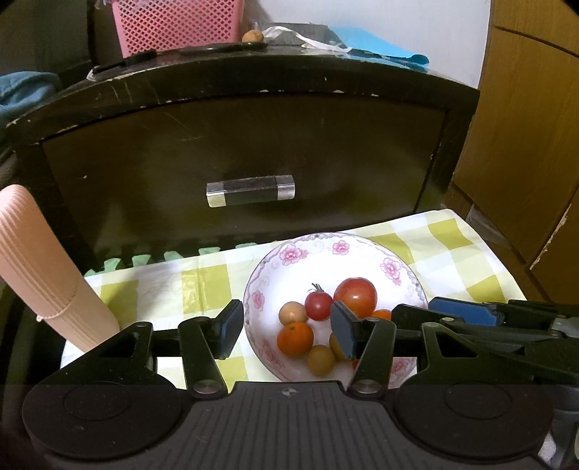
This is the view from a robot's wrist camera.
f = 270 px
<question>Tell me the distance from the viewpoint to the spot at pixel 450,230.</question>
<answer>0.352 m or so.</answer>
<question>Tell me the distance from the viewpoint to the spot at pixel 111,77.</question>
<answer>0.170 m or so.</answer>
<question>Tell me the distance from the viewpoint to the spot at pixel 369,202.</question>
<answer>0.333 m or so.</answer>
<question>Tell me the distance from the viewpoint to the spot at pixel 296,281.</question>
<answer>0.293 m or so.</answer>
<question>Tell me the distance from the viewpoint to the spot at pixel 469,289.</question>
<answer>0.293 m or so.</answer>
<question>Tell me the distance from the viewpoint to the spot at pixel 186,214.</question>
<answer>0.292 m or so.</answer>
